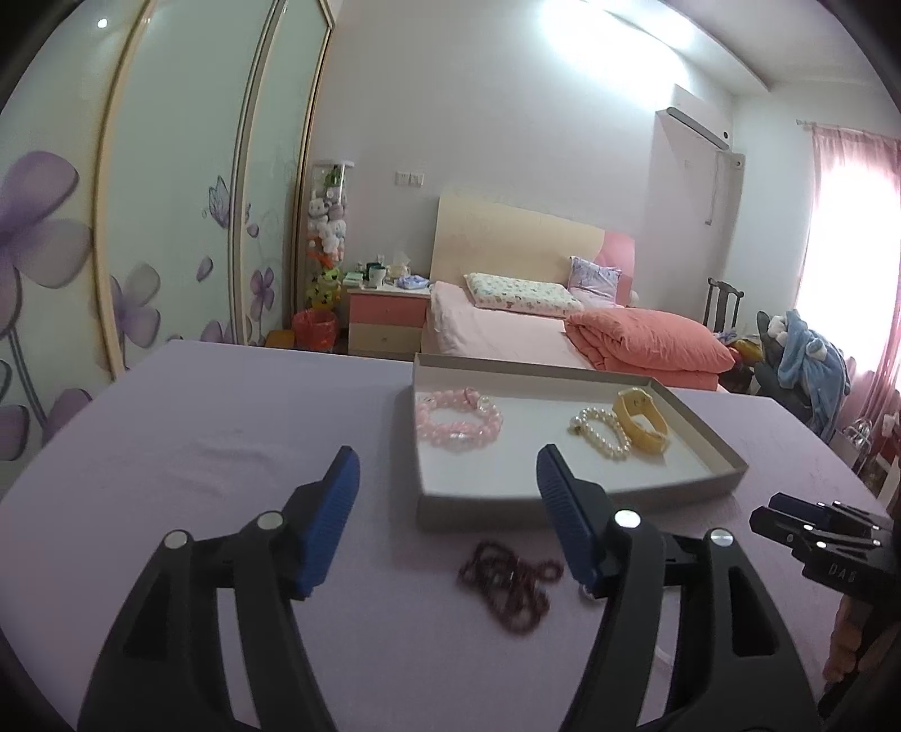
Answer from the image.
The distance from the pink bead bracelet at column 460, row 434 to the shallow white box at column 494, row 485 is 5.9 cm.
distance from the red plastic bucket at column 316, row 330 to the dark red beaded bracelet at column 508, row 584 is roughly 178.6 cm
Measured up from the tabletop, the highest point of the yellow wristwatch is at 3.7 cm.
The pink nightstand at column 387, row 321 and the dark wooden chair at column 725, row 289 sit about 250.8 cm from each other.
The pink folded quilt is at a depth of 116.1 cm.
